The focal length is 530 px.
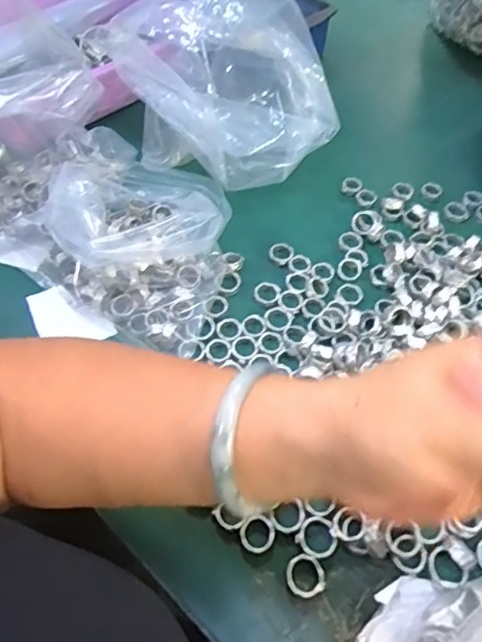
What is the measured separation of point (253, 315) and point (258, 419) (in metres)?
0.218

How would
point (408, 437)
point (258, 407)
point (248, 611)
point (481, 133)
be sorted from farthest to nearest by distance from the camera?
point (481, 133) > point (248, 611) > point (258, 407) > point (408, 437)

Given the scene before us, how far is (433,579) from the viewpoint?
0.354 metres

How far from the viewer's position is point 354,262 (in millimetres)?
480

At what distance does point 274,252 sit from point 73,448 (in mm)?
277

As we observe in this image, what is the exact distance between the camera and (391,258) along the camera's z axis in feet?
1.576

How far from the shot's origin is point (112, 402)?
27.5 cm

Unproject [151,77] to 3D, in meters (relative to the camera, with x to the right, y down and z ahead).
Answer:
(-0.085, -0.229, 0.469)

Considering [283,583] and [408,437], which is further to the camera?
[283,583]

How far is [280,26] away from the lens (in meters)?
0.480

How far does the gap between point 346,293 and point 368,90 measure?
0.338 metres

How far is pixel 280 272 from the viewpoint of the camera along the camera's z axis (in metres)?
0.481

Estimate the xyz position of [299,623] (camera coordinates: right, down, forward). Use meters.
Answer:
(0.036, 0.177, 0.345)

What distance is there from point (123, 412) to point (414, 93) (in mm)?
593

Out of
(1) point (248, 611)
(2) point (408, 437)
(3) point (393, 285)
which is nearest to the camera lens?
(2) point (408, 437)

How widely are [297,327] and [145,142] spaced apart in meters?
0.289

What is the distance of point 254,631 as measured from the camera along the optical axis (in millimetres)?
342

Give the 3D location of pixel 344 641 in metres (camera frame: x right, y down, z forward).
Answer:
(0.061, 0.184, 0.339)

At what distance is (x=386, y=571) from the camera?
358mm

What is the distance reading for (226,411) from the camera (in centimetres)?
24.3

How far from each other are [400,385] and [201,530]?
0.693 feet

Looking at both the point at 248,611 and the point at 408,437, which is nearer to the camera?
the point at 408,437

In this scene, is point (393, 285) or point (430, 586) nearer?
point (430, 586)
